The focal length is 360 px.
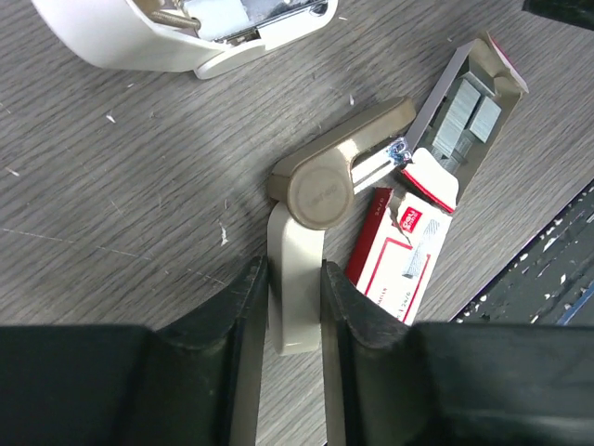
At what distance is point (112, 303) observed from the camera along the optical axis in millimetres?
133

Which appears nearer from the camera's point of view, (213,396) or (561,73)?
(213,396)

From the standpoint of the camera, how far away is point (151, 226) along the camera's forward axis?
0.441ft

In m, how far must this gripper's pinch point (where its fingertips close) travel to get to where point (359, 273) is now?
0.030

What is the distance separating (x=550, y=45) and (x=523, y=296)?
0.142 meters

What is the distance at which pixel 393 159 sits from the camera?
14.3 centimetres

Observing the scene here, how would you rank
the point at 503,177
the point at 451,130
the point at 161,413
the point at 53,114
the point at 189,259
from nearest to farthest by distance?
the point at 161,413, the point at 53,114, the point at 189,259, the point at 451,130, the point at 503,177

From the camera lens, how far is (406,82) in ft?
0.543

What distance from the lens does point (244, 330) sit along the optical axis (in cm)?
8.1

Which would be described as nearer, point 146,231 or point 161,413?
point 161,413

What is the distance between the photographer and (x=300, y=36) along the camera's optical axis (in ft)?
0.449

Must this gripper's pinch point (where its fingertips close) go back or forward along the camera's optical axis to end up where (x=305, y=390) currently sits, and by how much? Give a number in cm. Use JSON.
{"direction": "forward", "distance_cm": 2.0}

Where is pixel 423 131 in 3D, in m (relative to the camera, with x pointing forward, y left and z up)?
(0.159, -0.055, 0.041)

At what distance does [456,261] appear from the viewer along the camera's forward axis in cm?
19.2

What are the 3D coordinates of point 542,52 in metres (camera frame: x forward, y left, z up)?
(0.194, -0.132, 0.093)

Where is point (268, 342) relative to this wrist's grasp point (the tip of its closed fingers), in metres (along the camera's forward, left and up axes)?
(0.009, 0.010, -0.034)

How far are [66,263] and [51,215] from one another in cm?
1.7

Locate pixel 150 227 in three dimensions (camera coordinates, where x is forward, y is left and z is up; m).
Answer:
(0.134, 0.054, -0.001)

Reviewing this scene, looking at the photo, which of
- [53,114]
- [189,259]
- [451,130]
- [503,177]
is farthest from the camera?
[503,177]

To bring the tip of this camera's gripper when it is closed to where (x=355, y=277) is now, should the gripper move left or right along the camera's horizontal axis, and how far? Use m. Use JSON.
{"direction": "right", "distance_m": 0.027}

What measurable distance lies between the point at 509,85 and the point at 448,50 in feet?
0.106

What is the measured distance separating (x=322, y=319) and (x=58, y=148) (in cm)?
10.5

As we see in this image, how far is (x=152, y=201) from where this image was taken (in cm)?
13.3

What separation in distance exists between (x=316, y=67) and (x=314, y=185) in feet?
0.185

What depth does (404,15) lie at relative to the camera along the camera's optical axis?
16.0 centimetres

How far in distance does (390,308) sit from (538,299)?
0.123 m

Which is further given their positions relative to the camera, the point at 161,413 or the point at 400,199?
the point at 400,199
